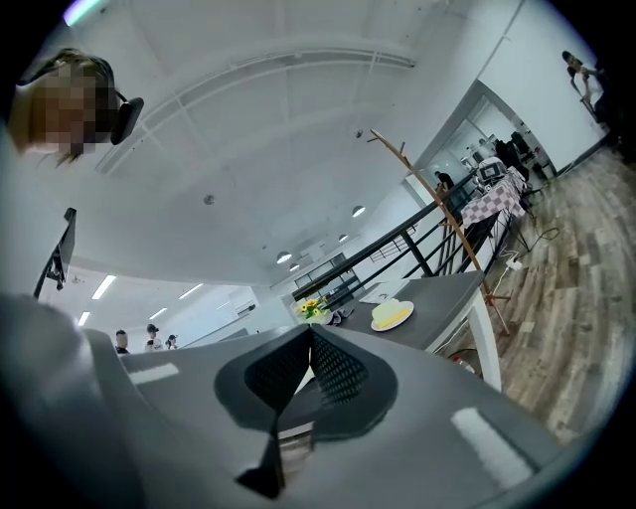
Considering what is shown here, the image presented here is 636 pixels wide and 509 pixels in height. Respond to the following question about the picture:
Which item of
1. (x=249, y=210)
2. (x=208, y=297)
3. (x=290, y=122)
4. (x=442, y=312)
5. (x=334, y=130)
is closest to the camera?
(x=442, y=312)

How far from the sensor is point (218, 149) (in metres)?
1.980

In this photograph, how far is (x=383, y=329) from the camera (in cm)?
38.8

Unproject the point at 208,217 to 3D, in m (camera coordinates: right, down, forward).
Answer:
(-2.416, -0.819, 3.013)

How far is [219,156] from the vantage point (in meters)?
2.095

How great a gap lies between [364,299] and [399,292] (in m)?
0.252

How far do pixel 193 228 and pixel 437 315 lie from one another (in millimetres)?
3934

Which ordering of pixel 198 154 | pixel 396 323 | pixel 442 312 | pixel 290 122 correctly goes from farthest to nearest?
pixel 290 122
pixel 198 154
pixel 396 323
pixel 442 312

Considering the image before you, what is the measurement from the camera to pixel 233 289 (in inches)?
207.19

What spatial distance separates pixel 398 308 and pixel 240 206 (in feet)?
12.528

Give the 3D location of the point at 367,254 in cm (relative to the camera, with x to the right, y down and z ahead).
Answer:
(44.9, 1.0, 121.5)

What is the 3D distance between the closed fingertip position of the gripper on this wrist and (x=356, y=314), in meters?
0.677

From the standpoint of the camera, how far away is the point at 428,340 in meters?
0.252

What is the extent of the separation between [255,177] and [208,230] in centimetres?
175.0

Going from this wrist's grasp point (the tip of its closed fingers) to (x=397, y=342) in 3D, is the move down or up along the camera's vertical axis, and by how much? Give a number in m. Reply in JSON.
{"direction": "down", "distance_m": 0.169}

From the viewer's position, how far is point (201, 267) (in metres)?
2.734

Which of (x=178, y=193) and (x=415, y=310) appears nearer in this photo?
(x=415, y=310)

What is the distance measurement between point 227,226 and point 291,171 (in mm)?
2154

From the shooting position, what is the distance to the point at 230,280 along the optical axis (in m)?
3.798

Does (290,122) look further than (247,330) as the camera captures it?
Yes

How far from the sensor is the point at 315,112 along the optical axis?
224.8 cm

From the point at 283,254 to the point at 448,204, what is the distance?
16.180 feet

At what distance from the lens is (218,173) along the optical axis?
2.346 metres

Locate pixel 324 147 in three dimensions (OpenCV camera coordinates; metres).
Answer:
(0.266, -2.518, 3.176)

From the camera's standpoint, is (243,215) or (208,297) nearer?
(243,215)

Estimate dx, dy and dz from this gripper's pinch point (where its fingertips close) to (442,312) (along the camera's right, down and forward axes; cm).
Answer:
(32.9, 9.6, 18.6)

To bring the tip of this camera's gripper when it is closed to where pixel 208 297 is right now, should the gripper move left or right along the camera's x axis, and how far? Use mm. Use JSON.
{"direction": "left", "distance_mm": 3923}
